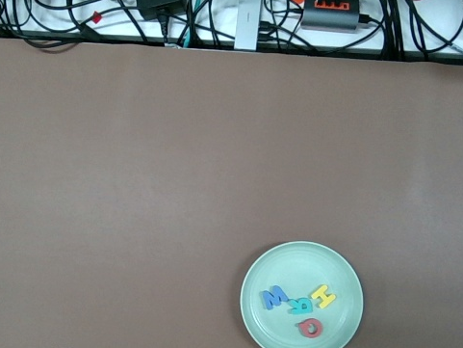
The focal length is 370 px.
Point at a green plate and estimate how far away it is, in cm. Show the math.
Pixel: (289, 320)
Opposite edges: (241, 301), (362, 301)
Size in pixels = 362 - 241 = 121 px
Physical size ≈ 19.8 cm
Depth = focal length × physical size / size in pixels = 370 × 19.8 / 121 = 60.5 cm
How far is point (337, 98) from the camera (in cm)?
64.2
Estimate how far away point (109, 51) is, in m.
0.676
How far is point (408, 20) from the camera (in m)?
0.637
